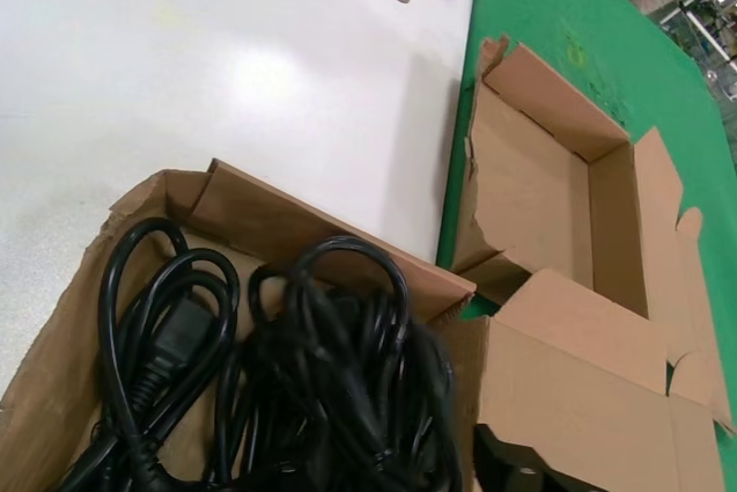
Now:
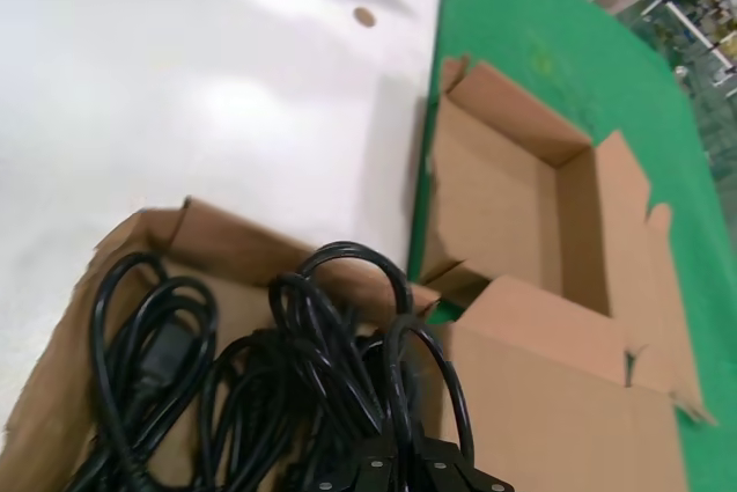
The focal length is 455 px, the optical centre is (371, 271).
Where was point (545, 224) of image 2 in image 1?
[577, 221]
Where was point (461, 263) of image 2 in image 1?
[499, 253]
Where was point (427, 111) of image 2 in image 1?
[460, 96]
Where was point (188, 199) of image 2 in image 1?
[213, 163]
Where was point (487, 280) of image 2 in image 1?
[528, 273]
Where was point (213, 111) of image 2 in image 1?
[239, 76]
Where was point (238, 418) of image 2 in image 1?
[257, 409]
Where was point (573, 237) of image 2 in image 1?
[606, 236]
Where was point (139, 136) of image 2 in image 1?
[159, 96]
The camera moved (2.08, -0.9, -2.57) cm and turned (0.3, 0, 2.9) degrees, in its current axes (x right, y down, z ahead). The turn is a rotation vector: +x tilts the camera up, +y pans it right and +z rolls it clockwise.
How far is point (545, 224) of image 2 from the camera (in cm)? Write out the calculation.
Same point in image 1: (577, 221)
Lens distortion: small
With the camera's turn undone = (577, 221) rotated by (-0.3, 0, -2.9) degrees = (574, 213)
Disparity in x = 574 - 545 = 29 px
Pixels from centre = 574 - 371 = 203 px
Depth = (focal length * move right - pixels from centre * move ahead) / disparity = (455 * 2.08 - 203 * (-2.57)) / 29 = (946.4 - (-521.71)) / 29 = 1468.11 / 29 = 50.6 cm
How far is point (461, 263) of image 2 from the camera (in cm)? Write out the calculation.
Same point in image 1: (499, 253)
Lens distortion: small
With the camera's turn undone = (499, 253) rotated by (-0.3, 0, -2.9) degrees = (498, 249)
Disparity in x = 498 - 461 = 37 px
Pixels from centre = 498 - 371 = 127 px
Depth = (focal length * move right - pixels from centre * move ahead) / disparity = (455 * 2.08 - 127 * (-2.57)) / 37 = (946.4 - (-326.39)) / 37 = 1272.79 / 37 = 34.4 cm
